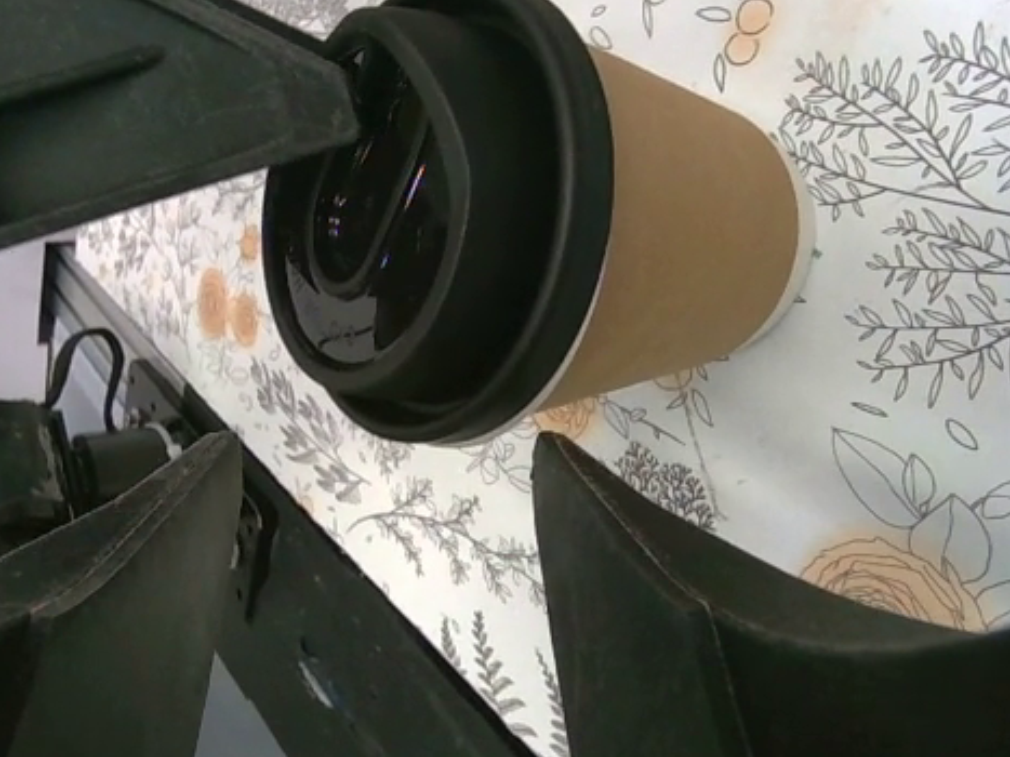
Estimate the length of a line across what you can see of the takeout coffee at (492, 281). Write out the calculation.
Physical size ~ 8.2 cm
Edges: (396, 441), (625, 63)
Size in pixels = sqrt((625 - 396)**2 + (441 - 63)**2) = 442 px
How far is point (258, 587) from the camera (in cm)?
43.8
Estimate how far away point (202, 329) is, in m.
0.48
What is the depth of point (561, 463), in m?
0.13
